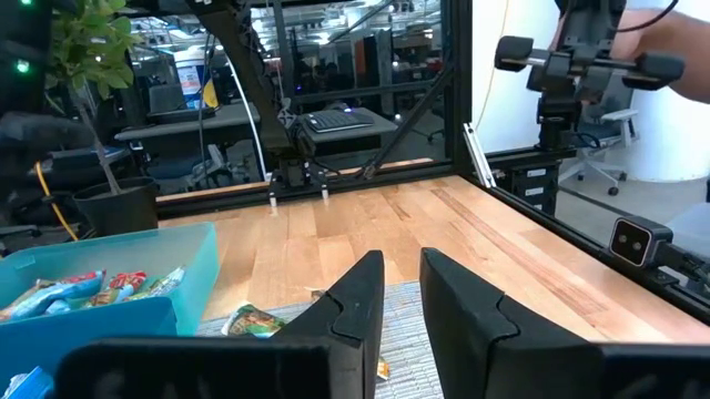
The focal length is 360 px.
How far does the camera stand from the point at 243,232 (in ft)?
2.049

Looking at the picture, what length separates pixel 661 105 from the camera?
2.467 metres

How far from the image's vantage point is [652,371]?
0.034 meters

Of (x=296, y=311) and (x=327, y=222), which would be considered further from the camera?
(x=327, y=222)

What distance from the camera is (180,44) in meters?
1.237

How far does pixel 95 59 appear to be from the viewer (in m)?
0.525

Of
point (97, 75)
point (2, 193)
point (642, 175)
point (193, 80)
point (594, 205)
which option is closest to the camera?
point (2, 193)

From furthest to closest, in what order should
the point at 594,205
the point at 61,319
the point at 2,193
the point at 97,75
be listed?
the point at 594,205 > the point at 97,75 > the point at 2,193 > the point at 61,319

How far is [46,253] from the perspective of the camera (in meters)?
0.470

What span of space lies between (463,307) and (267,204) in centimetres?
70.7

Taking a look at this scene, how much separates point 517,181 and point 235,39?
25.65 inches

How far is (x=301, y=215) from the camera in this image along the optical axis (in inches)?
26.43

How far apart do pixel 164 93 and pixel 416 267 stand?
1.173 metres

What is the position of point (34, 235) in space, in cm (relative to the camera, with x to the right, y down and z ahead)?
(-279.1, 28.1, 306.2)

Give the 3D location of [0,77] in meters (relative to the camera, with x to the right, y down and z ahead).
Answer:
(-0.312, -0.110, 0.310)

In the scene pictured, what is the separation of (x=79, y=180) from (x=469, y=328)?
7.334 feet

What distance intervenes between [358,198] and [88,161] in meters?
1.739

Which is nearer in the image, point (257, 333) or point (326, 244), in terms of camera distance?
point (257, 333)

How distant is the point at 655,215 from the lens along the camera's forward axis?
218.5 centimetres

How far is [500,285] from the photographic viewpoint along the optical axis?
1.322 ft

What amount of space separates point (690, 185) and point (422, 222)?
3022 millimetres

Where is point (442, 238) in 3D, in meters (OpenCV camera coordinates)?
(0.123, 0.053, 0.526)
